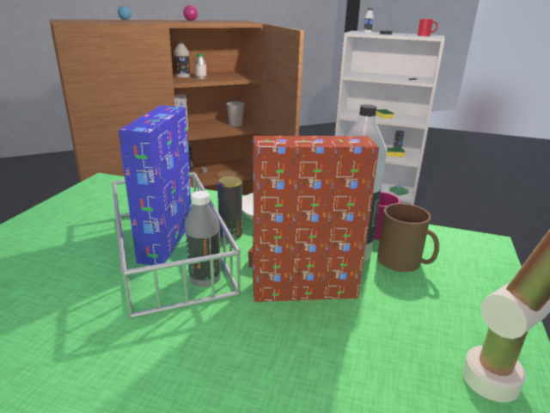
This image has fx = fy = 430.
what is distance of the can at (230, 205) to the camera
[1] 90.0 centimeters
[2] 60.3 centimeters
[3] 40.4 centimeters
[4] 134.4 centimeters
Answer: 1
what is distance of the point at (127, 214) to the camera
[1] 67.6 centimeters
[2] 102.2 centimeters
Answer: 2
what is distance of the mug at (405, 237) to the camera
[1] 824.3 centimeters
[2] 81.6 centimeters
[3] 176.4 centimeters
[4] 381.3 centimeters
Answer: 2
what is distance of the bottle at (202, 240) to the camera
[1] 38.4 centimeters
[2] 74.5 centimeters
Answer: 2
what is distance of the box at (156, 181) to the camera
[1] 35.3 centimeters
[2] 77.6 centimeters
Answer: 2
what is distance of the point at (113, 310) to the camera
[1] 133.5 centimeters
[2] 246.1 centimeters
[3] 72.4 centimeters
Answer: 3
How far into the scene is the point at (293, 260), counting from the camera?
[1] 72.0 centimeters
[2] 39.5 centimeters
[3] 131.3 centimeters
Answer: 1
